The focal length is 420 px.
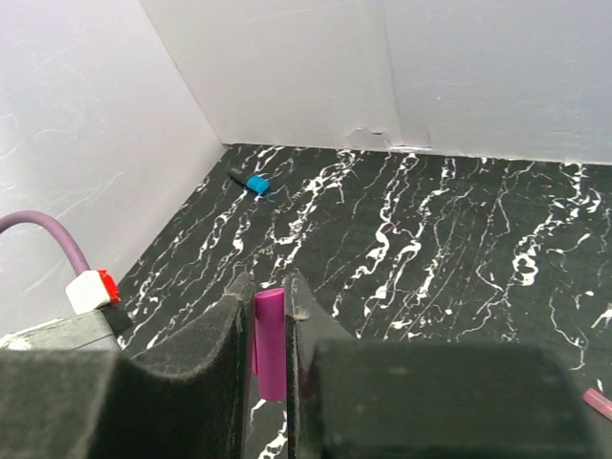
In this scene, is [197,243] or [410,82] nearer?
[410,82]

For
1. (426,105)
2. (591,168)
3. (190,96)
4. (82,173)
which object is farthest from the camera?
(190,96)

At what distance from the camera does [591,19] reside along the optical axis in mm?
430

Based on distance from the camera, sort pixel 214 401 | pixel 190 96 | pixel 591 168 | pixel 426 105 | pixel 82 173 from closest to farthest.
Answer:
pixel 214 401 < pixel 591 168 < pixel 426 105 < pixel 82 173 < pixel 190 96

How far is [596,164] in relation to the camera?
0.528m

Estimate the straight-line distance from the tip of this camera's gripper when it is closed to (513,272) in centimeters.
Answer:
39.9

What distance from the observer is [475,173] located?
1.910ft

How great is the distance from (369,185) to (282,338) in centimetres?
50.5

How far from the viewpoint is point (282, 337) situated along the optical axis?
0.492 ft

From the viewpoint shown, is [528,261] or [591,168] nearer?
[528,261]

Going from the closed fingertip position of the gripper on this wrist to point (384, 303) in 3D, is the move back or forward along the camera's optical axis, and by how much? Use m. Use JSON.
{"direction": "forward", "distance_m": 0.341}

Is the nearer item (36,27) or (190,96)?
(36,27)

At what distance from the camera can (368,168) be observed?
66.1 centimetres

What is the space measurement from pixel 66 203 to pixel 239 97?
342mm

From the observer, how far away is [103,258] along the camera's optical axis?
0.683 m

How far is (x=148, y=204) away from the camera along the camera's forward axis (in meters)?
0.745

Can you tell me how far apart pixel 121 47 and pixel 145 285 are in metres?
0.388

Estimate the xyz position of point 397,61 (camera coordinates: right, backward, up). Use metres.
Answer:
(0.123, -0.563, 0.226)

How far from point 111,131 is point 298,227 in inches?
13.71

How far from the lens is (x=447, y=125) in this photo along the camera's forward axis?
600 mm

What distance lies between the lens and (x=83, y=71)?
0.615m

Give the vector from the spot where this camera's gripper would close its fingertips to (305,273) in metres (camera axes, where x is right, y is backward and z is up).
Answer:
(0.012, -0.410, -0.040)

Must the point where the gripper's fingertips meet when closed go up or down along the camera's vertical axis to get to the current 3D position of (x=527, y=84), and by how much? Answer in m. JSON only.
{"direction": "up", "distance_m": 0.193}

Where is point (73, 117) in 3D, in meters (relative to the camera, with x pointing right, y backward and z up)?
(-0.351, -0.611, 0.169)

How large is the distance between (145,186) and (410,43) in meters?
0.494

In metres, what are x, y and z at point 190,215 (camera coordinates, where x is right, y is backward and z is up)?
(-0.204, -0.729, 0.024)

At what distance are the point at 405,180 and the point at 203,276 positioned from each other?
33.3cm
